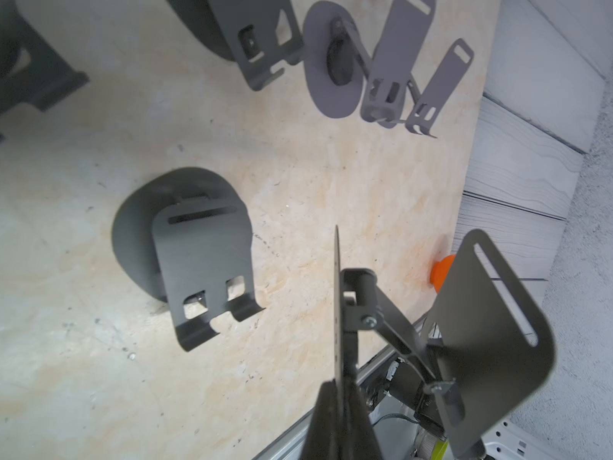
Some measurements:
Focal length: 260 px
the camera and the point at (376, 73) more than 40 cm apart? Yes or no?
no
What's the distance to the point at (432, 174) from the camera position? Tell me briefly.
About 44.9 cm from the camera.
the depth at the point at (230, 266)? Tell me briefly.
Roughly 18.2 cm from the viewpoint.
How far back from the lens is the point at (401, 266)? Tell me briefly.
The point at (401, 266) sits about 43.1 cm away.
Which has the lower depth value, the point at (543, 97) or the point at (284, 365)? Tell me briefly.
The closer one is the point at (284, 365).
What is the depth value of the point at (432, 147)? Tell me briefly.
42.5 cm from the camera.
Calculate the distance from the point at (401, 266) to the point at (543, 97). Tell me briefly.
They're about 46.8 cm apart.
